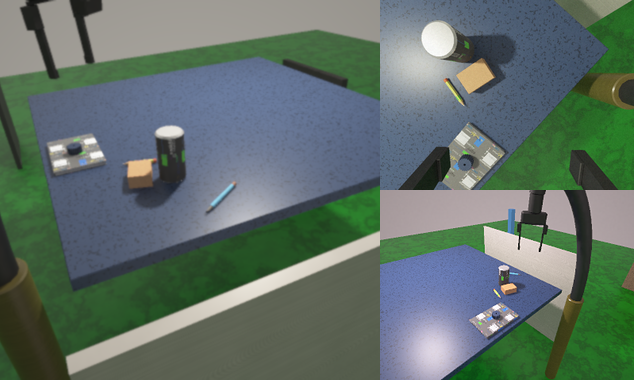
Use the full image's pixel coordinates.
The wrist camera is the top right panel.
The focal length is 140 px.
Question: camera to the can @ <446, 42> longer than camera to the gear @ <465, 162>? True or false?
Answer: false

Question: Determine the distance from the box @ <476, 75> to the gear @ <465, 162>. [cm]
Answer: It comes to 23.4 centimeters.

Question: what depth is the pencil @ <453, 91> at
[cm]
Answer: I'd estimate 38.3 centimeters.

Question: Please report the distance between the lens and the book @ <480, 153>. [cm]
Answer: 40.6 centimeters.

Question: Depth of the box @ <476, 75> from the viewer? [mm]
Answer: Roughly 351 millimeters.

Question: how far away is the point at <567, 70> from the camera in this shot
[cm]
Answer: I'd estimate 37.0 centimeters.

